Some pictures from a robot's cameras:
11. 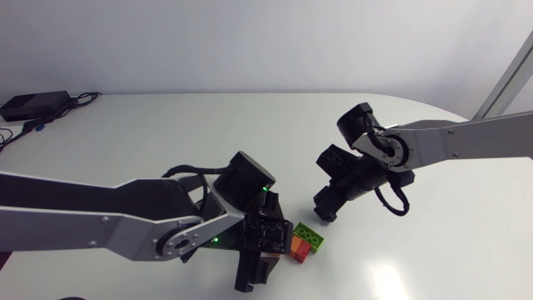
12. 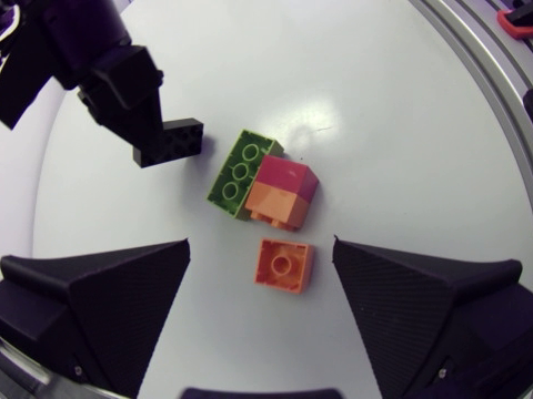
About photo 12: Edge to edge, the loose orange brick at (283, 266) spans 3.6 cm.
